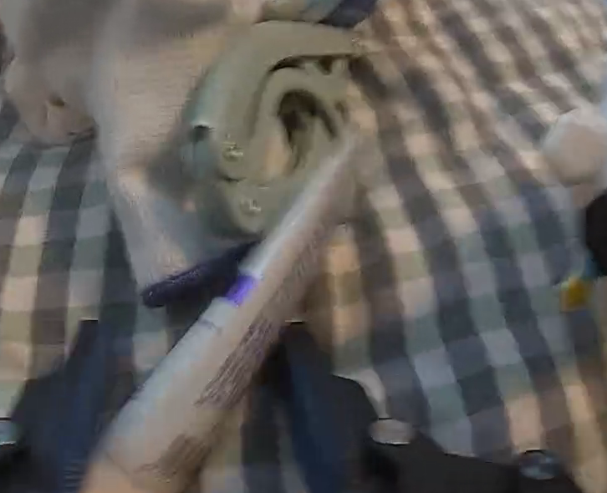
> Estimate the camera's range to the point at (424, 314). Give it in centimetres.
13.1
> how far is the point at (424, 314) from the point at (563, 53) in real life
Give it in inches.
5.7
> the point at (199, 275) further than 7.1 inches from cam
No.
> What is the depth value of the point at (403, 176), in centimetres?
16.6
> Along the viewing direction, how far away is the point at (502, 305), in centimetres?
13.1
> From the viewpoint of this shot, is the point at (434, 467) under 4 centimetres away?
No.
